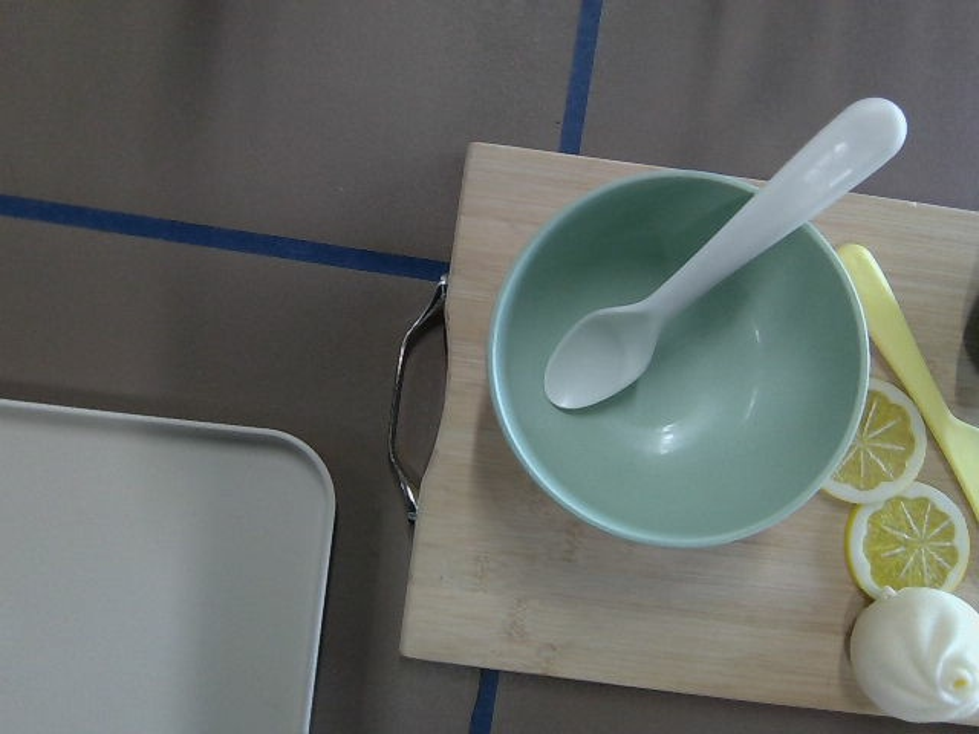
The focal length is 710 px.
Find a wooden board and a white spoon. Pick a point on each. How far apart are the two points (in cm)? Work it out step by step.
Wooden board: at (505, 598), depth ~ 32.1 cm
White spoon: at (719, 260), depth ~ 25.8 cm
Gap in the image plane ~ 16.4 cm
Depth gap = 32.1 - 25.8 = 6.3 cm
Total distance = sqrt(gap in the image plane**2 + depth gap**2) = sqrt(16.4**2 + 6.3**2) = 17.6 cm
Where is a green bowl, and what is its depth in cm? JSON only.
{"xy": [719, 430], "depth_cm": 29.4}
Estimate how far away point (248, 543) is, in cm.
33.1
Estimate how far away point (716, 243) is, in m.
0.256
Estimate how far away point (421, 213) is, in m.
0.338
